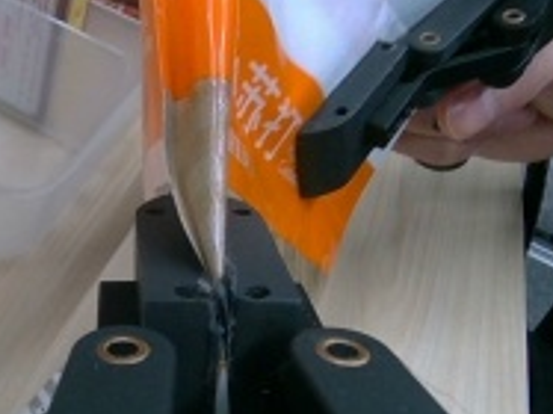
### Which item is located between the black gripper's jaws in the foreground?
The edge of the orange package is between the jaws of the black gripper.

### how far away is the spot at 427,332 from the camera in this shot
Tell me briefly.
31.0 centimeters, roughly.

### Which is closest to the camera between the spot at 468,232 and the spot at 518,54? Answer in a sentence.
The spot at 518,54 is closer to the camera.

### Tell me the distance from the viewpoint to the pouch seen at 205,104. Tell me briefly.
Estimated at 9.2 centimeters.

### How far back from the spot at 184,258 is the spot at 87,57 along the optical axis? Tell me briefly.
By about 16.5 centimeters.

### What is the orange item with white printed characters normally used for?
It is a package normally used for holding and protecting a product such as food.

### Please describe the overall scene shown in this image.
A black gripper is positioned at an orange plastic package with white printed characters, above a light wood-grained surface. A hand is visible on the right next to another black jointed device, and a translucent plastic object is on the left.

